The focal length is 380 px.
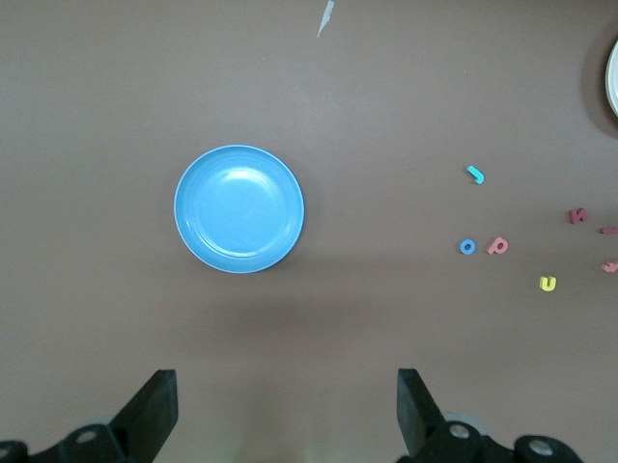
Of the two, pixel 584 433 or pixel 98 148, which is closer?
pixel 98 148

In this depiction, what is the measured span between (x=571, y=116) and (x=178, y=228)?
64.2 centimetres

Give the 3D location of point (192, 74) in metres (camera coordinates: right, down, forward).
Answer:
(-0.179, -0.242, 0.559)

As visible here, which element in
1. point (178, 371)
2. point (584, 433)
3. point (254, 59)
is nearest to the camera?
point (254, 59)

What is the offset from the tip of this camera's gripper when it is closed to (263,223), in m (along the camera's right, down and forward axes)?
(-0.067, -0.082, 0.430)

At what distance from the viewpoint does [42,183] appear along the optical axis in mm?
578

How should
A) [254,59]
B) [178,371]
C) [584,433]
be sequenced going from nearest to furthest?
[254,59] < [178,371] < [584,433]

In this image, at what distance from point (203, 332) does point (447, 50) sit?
23.45 inches

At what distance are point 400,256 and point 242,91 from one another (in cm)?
36.1

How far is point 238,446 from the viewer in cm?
67.1

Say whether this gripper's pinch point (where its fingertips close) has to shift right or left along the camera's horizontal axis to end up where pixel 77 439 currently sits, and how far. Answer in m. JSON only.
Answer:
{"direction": "left", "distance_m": 0.054}

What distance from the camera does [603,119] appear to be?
592mm

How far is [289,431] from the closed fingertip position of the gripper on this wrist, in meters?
0.583

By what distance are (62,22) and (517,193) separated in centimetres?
74.2

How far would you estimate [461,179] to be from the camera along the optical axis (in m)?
0.601

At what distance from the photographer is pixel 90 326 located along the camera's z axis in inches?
24.45

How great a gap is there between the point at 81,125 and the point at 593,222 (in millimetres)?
838

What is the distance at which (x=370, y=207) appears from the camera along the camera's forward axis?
604mm

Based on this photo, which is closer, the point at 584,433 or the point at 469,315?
the point at 469,315

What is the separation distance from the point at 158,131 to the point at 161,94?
0.183 feet

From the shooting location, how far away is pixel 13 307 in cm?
61.1

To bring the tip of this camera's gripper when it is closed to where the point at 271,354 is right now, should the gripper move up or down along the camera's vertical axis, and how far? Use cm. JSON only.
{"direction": "down", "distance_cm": 14.2}

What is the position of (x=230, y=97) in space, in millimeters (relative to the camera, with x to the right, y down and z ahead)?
(-124, -210, 567)

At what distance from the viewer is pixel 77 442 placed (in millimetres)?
101

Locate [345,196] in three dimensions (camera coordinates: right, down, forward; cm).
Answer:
(5.3, -6.3, 59.9)

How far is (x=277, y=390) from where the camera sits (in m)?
0.654
